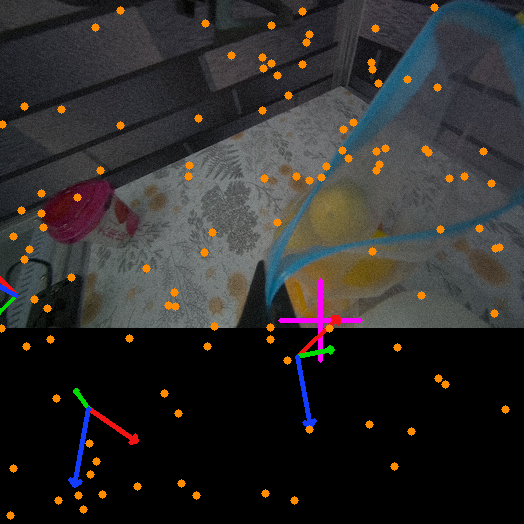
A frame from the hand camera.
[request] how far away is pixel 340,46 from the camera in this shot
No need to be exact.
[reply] ~523 millimeters.
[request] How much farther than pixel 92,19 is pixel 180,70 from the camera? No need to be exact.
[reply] ~98 millimeters.
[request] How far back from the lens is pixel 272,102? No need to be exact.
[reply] ~548 millimeters.
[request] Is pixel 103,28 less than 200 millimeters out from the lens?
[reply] No.
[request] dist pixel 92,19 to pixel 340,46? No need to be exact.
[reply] ~551 millimeters.
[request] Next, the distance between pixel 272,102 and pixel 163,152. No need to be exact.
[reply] ~332 millimeters.
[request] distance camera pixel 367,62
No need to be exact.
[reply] ~506 millimeters.
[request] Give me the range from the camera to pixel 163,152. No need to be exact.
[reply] ~481 millimeters.
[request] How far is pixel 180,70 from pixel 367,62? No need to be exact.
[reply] ~481 millimeters.
